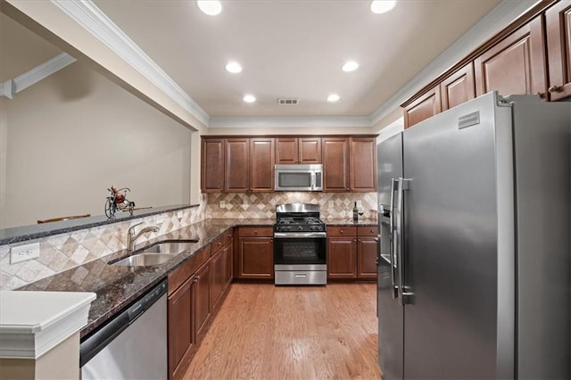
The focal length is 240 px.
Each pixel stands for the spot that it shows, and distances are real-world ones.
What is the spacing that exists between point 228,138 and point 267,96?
1.07m

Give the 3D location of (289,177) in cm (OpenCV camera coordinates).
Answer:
(7, -22, 403)

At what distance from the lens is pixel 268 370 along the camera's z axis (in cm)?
193

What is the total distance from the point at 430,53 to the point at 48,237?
335 cm

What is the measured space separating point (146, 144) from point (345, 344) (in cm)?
431

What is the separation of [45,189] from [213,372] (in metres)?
4.30

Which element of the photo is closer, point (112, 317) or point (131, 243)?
point (112, 317)

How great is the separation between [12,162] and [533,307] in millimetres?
6091

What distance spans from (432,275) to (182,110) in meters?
3.40

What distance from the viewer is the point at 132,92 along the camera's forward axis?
2371 millimetres

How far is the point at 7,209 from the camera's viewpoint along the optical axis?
12.8ft

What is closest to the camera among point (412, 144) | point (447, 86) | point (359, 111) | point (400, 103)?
point (412, 144)

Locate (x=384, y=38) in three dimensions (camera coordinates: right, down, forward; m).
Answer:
(0.86, -1.32, 2.11)

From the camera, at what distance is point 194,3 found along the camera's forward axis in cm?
171

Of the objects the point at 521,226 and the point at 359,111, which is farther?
the point at 359,111

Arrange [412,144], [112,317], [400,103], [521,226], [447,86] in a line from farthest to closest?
[400,103] > [447,86] > [412,144] > [112,317] > [521,226]

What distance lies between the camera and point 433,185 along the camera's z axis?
3.80ft

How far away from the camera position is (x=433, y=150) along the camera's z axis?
1162 mm

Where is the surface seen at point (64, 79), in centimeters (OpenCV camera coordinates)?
(-378, -188, 413)

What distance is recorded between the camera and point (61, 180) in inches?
161

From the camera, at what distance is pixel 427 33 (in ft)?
6.68

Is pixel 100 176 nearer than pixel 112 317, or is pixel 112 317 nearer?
pixel 112 317

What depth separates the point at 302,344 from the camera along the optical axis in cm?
225
